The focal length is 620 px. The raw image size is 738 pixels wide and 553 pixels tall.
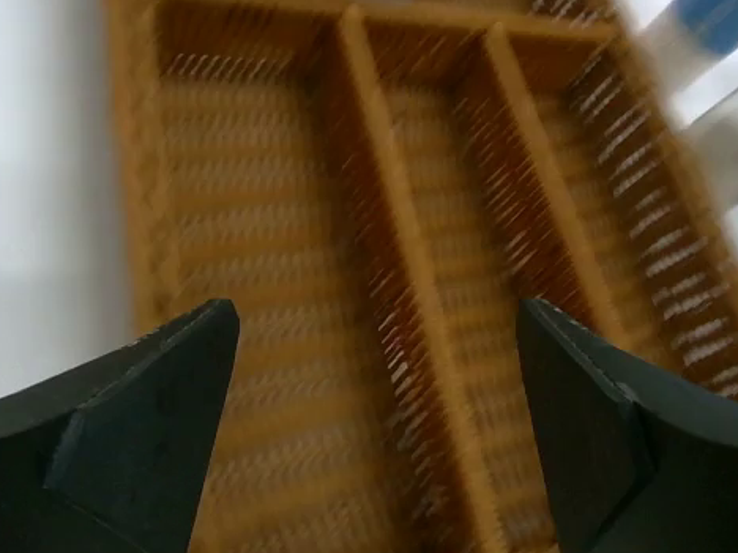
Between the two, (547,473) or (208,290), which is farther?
(208,290)

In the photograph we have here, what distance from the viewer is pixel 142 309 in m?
0.203

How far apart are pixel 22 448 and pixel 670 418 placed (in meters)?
0.075

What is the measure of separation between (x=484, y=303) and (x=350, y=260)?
2.88 inches

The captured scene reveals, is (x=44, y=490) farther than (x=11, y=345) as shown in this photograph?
No

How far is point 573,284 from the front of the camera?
28.3 centimetres

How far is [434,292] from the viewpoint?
0.242 metres

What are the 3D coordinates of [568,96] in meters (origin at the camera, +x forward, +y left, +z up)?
(0.387, -0.129, 0.116)

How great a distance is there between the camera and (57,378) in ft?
0.321

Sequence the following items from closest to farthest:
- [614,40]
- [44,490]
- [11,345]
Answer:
[44,490], [11,345], [614,40]

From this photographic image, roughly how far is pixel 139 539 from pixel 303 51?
25.3cm

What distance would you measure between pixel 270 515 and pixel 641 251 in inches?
9.87

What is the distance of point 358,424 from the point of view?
0.267 metres

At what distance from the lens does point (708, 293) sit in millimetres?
320

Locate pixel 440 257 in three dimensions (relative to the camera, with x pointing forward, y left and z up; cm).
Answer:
(31.4, -3.7, 1.0)

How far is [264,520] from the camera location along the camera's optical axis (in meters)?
0.240

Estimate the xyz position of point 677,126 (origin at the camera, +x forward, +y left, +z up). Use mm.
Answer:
(338, -176, 85)

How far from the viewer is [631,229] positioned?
358 mm

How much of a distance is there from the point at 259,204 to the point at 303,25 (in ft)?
0.285

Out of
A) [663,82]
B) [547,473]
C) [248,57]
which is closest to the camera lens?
[547,473]

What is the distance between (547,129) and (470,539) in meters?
0.253

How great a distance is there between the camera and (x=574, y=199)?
0.362 m

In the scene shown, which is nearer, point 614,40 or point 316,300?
point 316,300
